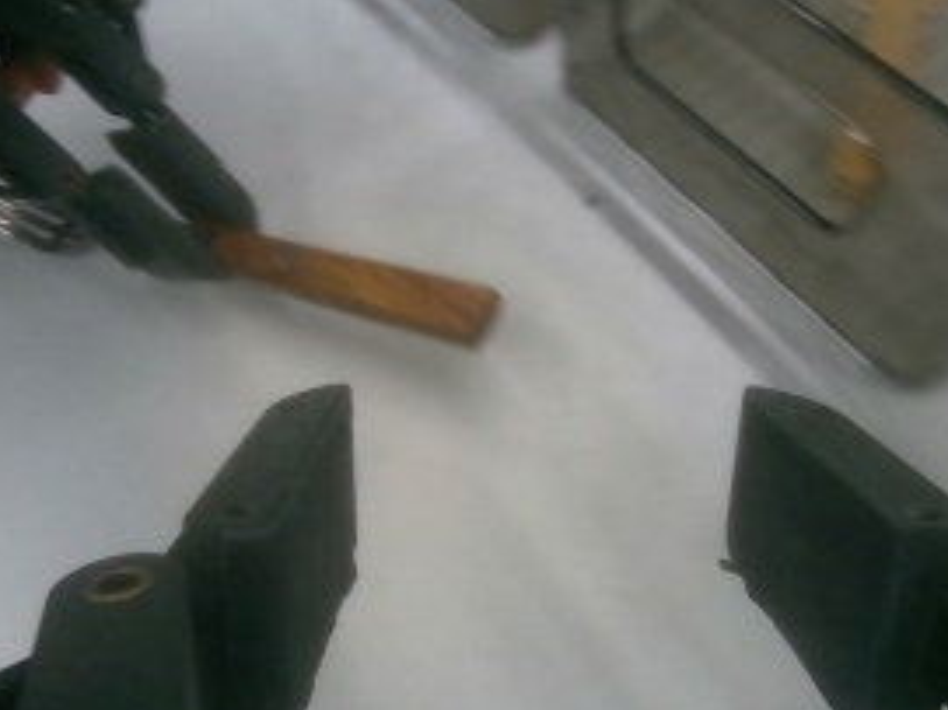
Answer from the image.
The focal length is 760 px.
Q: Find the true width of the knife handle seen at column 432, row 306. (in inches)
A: 0.6in
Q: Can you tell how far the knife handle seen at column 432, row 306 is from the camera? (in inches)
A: 7.5in
